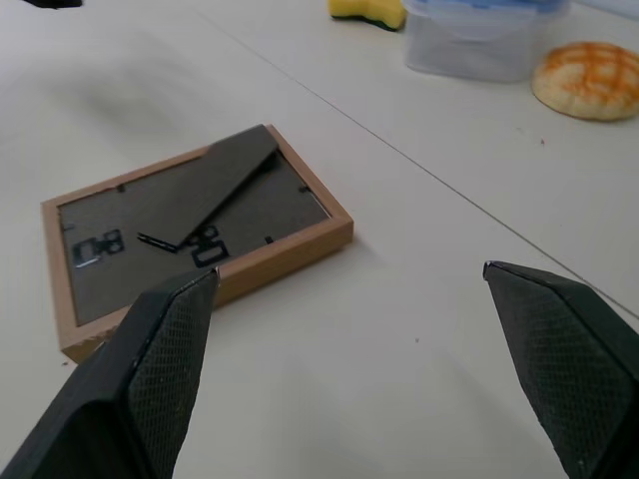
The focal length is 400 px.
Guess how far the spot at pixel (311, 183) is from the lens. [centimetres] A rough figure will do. 25 centimetres
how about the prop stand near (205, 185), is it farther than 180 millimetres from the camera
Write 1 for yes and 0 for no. 1
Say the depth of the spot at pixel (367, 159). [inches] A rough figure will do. 12 inches
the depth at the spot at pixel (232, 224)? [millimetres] 229 millimetres
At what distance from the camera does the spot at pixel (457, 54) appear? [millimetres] 371 millimetres
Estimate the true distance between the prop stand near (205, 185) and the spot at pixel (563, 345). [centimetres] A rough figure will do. 22 centimetres
